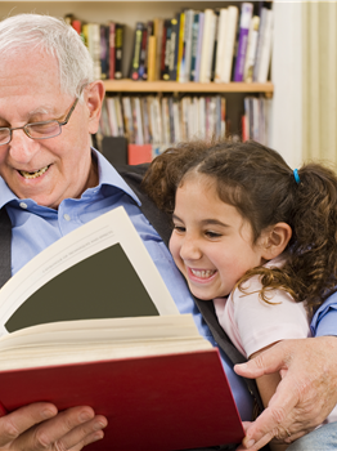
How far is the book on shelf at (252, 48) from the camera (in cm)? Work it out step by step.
Edge pixels: (255, 15), (247, 82)
Actual span ~ 39.1 cm
Span in the image = sqrt((255 - 247)**2 + (82 - 15)**2) = 67 px
Focal length ~ 510 px
Distance = focal length * actual span / span in the image = 510 * 39.1 / 67 = 297.6 cm
